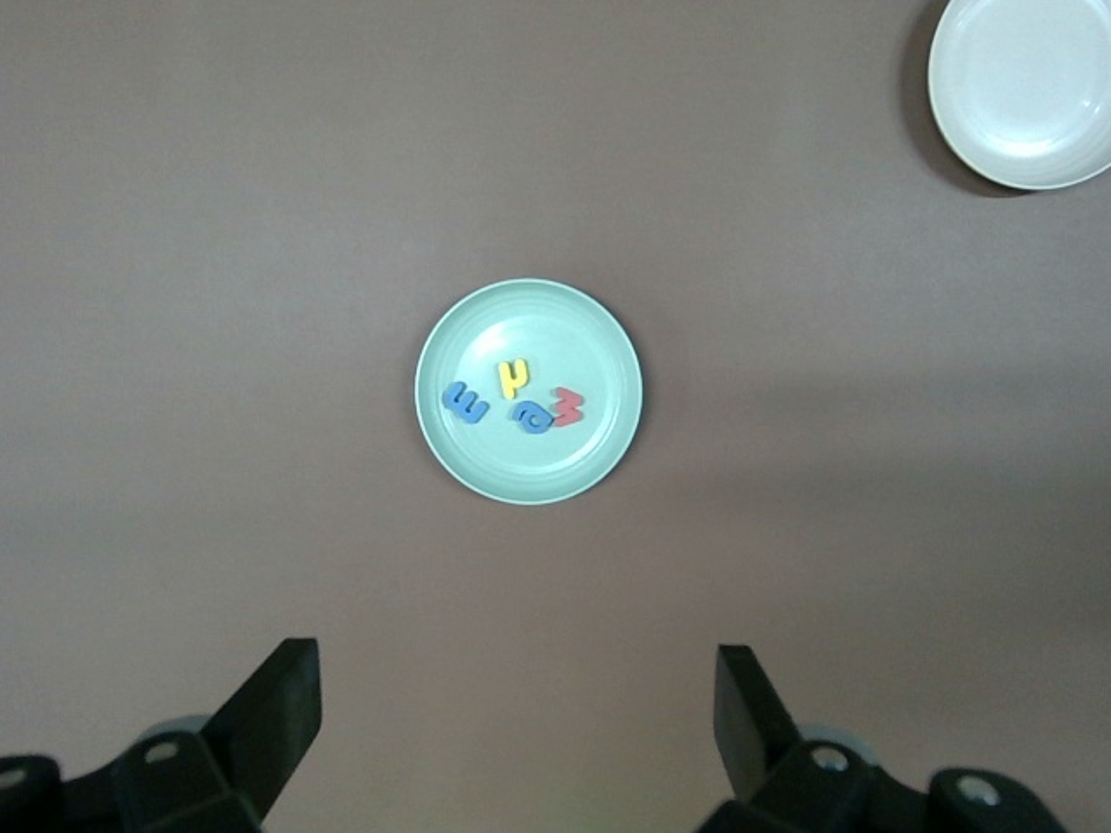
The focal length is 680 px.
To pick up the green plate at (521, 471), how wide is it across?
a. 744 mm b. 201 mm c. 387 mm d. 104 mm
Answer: b
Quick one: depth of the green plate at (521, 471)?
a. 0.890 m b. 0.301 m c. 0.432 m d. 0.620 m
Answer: d
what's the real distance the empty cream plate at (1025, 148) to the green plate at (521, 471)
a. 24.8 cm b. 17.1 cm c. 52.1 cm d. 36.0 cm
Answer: c
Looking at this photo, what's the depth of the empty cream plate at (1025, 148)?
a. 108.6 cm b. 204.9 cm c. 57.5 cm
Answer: c
